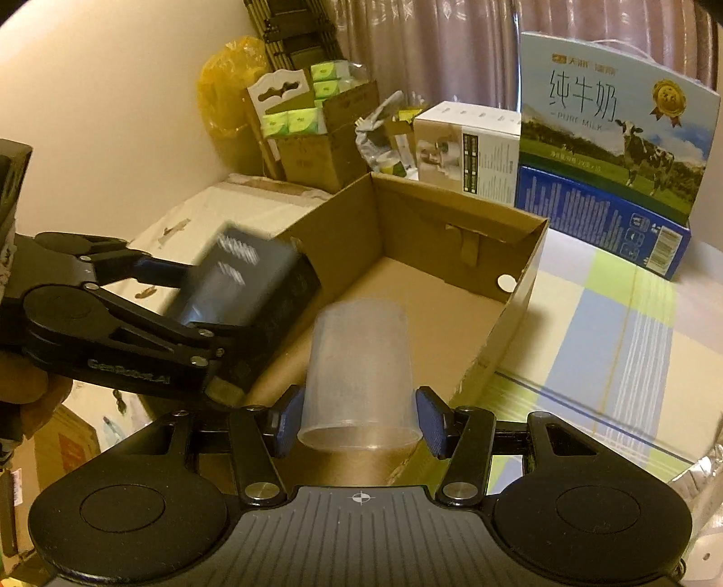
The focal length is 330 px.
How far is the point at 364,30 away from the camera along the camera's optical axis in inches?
51.59

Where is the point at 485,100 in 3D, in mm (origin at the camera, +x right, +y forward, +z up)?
(575, 1231, 956)

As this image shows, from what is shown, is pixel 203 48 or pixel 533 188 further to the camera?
pixel 203 48

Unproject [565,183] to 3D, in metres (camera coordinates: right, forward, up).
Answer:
(0.289, 0.383, 0.179)

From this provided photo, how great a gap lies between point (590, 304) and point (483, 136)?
28.4 centimetres

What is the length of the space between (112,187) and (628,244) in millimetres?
1685

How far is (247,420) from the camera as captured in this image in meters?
0.085

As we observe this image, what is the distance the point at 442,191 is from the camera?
318 mm

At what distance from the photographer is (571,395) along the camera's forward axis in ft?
0.923

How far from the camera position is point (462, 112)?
0.477 m

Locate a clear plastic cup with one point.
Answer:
[359,375]

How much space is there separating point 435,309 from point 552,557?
353 mm

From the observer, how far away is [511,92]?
1.129 meters

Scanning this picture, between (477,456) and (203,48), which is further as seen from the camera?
(203,48)

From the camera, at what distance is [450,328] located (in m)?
0.362

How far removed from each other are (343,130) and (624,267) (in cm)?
97.3

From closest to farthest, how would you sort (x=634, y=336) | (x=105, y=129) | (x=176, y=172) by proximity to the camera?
(x=634, y=336) < (x=105, y=129) < (x=176, y=172)

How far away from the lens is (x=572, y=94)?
0.290 meters
